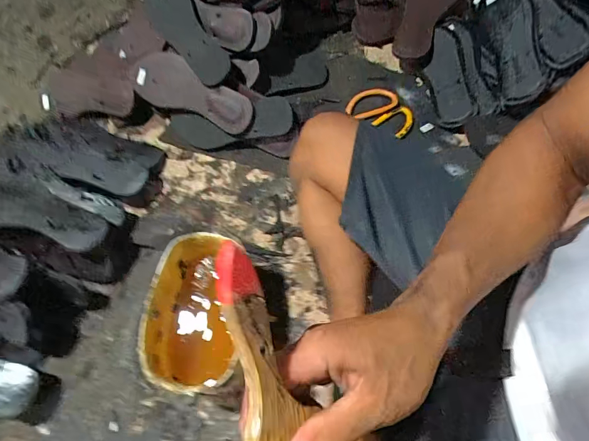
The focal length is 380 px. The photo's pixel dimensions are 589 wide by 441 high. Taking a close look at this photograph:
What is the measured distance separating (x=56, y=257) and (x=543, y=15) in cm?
86.9

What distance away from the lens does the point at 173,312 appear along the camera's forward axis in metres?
0.532

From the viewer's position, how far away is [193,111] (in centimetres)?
69.6

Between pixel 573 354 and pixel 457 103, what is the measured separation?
50.7cm

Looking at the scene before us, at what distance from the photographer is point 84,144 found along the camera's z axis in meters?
0.679

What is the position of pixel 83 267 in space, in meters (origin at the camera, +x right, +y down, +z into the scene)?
(-0.327, 0.073, 0.595)

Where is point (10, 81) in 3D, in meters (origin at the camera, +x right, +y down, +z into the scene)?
(-0.647, -0.318, 0.875)

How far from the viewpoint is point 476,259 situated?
0.953 ft

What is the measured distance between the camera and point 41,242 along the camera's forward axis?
0.564 m

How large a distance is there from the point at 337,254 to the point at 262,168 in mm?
275

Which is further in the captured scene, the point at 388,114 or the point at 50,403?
the point at 388,114

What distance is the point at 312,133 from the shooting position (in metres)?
0.526

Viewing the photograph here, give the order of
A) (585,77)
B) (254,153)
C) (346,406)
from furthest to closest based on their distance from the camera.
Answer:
(254,153) → (585,77) → (346,406)

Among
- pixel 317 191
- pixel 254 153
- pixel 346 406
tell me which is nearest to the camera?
pixel 346 406

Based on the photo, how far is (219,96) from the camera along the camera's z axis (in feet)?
2.245

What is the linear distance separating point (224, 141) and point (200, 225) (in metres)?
0.166

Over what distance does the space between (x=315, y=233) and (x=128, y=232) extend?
1.069ft

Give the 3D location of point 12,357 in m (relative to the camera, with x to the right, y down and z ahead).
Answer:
(-0.405, 0.197, 0.551)

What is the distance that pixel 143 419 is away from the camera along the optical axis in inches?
20.81

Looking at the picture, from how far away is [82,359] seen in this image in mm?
574

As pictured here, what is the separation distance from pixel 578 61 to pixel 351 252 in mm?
497

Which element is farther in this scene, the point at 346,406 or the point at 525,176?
the point at 525,176

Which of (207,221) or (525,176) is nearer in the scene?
(525,176)
